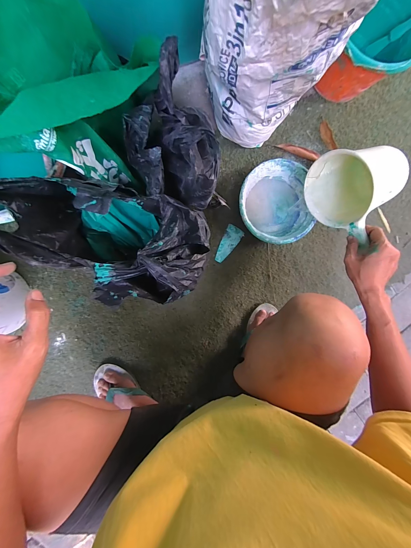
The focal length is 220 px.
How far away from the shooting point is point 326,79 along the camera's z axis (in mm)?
543

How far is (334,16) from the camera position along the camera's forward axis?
243 mm

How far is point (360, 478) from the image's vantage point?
164mm

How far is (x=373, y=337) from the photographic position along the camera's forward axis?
362 mm

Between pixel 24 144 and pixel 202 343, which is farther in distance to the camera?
pixel 202 343

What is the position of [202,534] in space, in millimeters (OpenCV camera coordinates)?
(-2, 194, 164)

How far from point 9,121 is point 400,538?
485 millimetres

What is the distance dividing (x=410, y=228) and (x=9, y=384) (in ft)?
3.08

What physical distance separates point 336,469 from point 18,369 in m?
0.28

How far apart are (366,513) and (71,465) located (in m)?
0.33

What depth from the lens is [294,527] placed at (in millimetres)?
148

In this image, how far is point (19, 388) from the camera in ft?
0.67

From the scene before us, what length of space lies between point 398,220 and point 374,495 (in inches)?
29.24

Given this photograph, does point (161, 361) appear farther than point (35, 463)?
Yes

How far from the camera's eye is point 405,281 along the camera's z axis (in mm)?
665

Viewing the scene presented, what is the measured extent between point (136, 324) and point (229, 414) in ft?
1.28

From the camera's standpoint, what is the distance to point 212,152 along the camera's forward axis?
0.32 metres

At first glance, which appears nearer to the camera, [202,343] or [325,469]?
[325,469]

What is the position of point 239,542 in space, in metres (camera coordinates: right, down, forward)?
(0.023, 0.182, 0.149)

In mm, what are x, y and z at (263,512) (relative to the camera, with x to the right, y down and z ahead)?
(43, 176, 161)

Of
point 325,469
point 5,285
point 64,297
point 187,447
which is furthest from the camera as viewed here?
point 64,297

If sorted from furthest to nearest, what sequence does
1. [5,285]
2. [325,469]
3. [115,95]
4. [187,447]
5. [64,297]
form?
[64,297]
[5,285]
[115,95]
[187,447]
[325,469]

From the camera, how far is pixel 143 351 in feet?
1.94
